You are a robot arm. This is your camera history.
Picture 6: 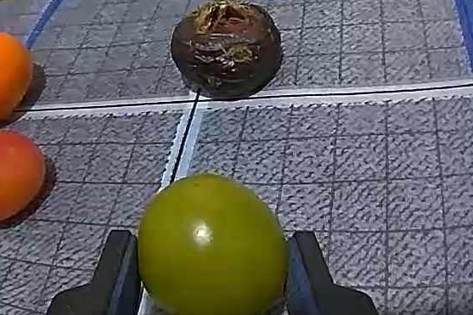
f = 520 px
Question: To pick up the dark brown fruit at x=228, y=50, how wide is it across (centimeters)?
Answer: 3.8 centimeters, roughly.

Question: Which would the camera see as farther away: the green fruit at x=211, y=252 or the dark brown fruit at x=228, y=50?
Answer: Looks like the dark brown fruit.

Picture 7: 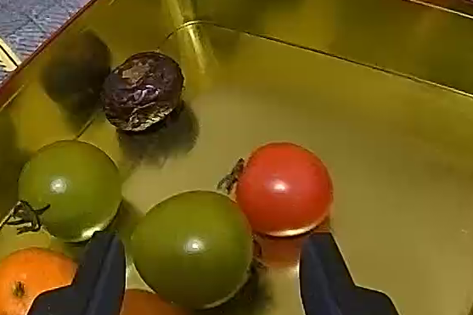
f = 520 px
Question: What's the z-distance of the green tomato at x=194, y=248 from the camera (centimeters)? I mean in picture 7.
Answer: Somewhere near 14.3 centimeters.

